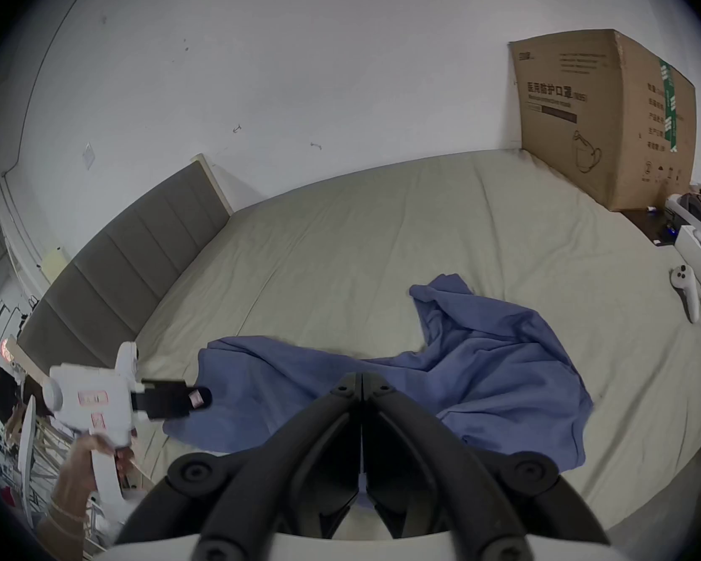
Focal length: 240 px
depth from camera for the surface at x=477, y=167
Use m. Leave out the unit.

0.699

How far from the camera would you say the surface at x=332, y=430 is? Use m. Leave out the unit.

0.069

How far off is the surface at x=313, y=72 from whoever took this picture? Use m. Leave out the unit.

0.712

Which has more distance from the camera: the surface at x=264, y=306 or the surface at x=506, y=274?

surface at x=264, y=306

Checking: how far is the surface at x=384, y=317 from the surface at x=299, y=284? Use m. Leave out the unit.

0.217

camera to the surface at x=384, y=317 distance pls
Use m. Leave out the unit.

0.376

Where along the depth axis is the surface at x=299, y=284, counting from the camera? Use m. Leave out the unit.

0.508

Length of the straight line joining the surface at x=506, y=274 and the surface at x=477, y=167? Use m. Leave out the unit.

0.551

